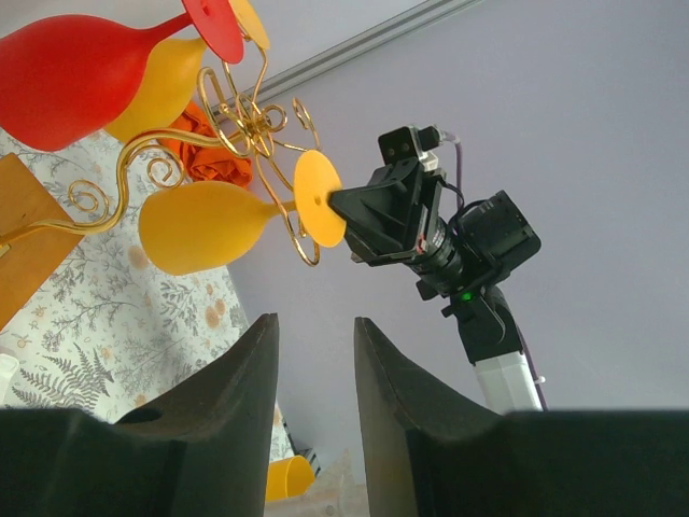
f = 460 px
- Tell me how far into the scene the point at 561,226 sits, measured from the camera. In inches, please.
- Approximately 32.9 inches
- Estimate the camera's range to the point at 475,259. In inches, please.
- Approximately 18.8 inches
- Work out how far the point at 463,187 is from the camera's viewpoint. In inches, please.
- Approximately 34.1 inches
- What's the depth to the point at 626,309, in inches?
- Approximately 32.5 inches
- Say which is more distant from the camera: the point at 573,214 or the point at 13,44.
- The point at 573,214
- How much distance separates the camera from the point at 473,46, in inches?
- Approximately 33.0 inches
